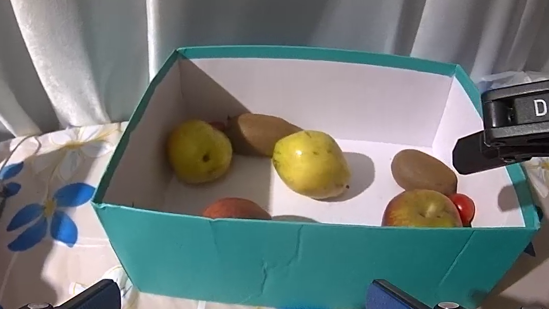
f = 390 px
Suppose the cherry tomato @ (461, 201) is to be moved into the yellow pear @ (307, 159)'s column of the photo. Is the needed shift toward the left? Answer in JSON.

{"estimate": "yes"}

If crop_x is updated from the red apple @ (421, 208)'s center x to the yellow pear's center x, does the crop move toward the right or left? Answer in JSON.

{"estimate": "left"}

